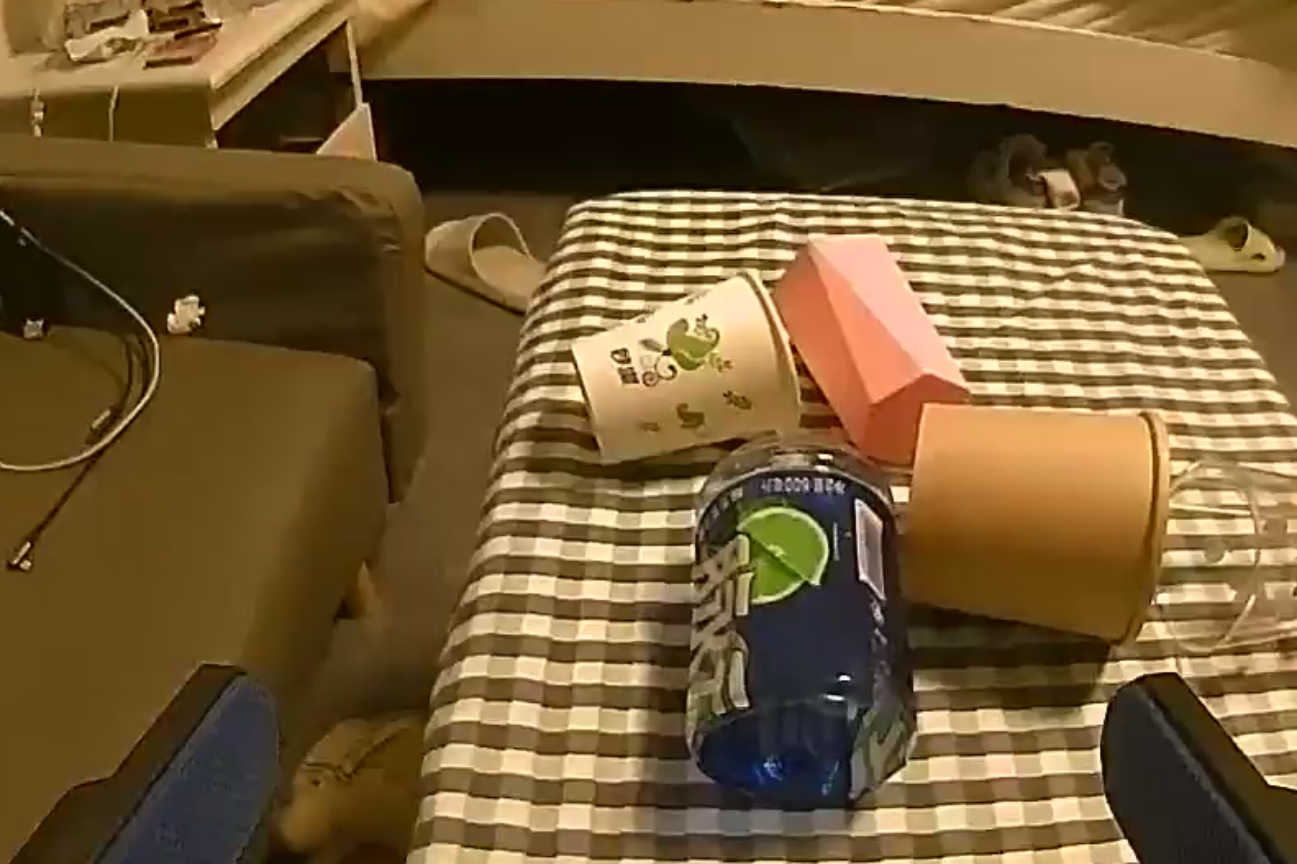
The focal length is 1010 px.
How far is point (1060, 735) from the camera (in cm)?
31.9
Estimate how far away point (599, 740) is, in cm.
31.9
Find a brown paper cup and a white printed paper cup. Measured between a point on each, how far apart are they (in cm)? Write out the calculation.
Brown paper cup: pixel (1037, 515), depth ≈ 31.5 cm
White printed paper cup: pixel (700, 368), depth ≈ 39.1 cm
Offset in the image plane ≈ 12.0 cm
Depth offset = 39.1 − 31.5 = 7.6 cm
Total distance = √(offset in the image plane² + depth offset²) = √(12.0² + 7.6²) = 14.2 cm
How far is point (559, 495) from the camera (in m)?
0.405
